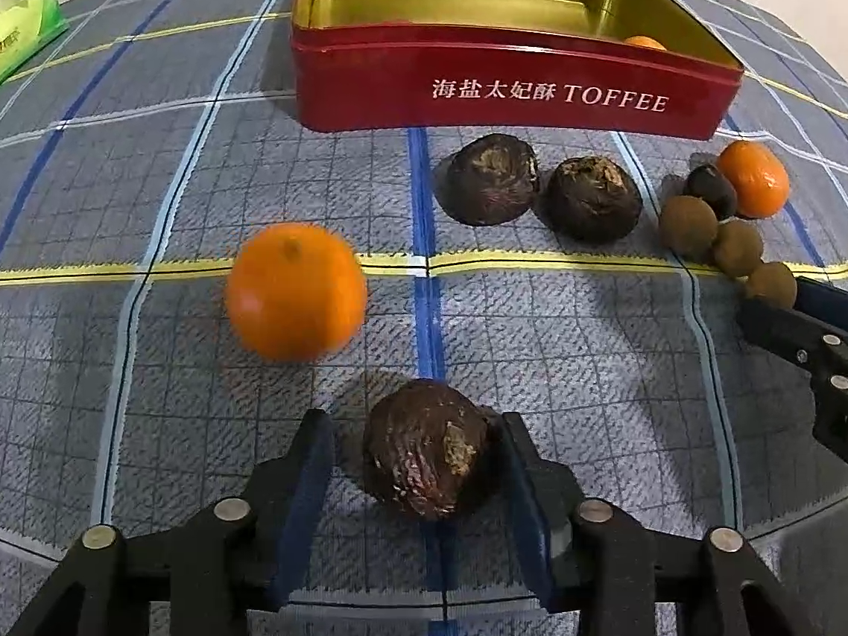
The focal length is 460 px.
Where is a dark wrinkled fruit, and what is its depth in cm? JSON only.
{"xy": [428, 448], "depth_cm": 10.2}
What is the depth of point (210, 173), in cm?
17.8
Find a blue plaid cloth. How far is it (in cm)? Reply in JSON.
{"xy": [112, 173], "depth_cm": 17.8}
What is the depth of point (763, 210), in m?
0.170
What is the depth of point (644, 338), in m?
0.144
